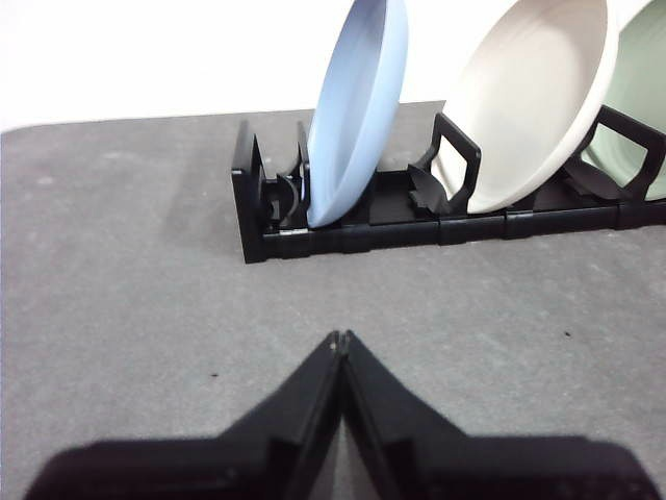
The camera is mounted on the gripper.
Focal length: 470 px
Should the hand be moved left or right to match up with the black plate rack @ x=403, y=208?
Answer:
I'd say right.
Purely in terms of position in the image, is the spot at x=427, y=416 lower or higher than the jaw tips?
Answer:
The spot at x=427, y=416 is lower in the image.
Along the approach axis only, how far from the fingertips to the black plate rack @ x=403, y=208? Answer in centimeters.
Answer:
Approx. 31.1 cm.
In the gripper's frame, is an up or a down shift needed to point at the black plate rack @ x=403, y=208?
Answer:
It's down.
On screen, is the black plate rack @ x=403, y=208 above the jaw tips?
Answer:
Yes.
